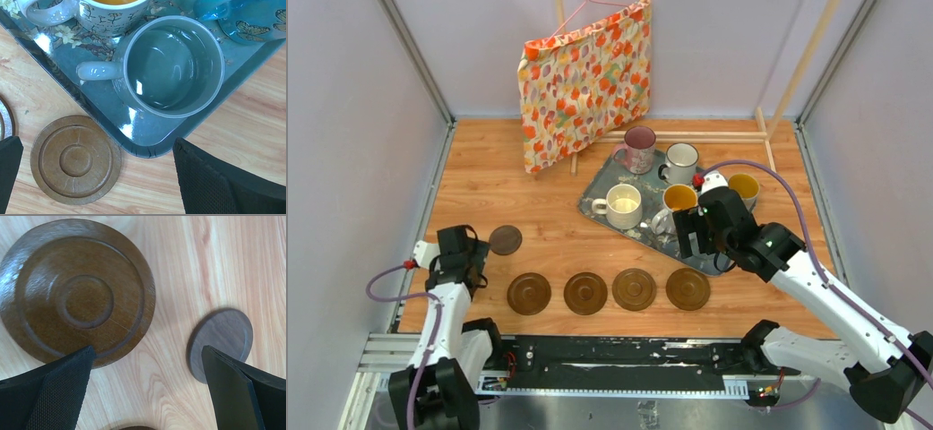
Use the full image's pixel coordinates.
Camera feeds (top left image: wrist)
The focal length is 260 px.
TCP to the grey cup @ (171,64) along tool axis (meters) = 0.16
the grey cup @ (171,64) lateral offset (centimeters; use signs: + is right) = 9
